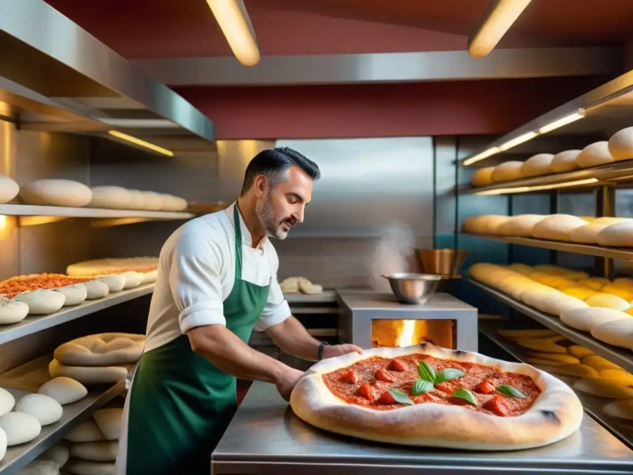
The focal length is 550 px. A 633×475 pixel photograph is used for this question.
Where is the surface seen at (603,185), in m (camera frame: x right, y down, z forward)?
(1.73, -0.31, 3.30)

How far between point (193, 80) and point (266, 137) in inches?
29.0

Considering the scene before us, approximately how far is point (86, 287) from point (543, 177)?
93.8 inches

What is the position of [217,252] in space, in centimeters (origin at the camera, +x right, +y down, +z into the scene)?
(-34, 5, 188)

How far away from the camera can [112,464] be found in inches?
109

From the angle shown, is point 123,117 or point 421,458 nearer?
point 421,458

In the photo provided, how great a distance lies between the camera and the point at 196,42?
13.8ft

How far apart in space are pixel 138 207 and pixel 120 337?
0.80m

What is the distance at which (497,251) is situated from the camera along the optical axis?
4277 millimetres

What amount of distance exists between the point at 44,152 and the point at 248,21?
200 cm

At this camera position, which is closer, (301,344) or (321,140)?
(301,344)

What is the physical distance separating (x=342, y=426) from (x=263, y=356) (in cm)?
41

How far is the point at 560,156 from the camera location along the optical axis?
2.93 m

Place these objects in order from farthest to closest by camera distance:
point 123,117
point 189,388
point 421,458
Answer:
point 123,117 → point 189,388 → point 421,458

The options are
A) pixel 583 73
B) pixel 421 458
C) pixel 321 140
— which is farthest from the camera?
pixel 321 140

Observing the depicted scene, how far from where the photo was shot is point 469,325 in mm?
3258

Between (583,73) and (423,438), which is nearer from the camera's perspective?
(423,438)

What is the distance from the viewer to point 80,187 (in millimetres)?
2727

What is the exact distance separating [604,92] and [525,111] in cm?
217

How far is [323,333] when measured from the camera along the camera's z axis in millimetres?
4000

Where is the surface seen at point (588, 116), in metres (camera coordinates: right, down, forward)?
(1.20, -0.53, 2.42)

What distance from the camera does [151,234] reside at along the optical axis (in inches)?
173

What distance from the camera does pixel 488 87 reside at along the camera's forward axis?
418 centimetres
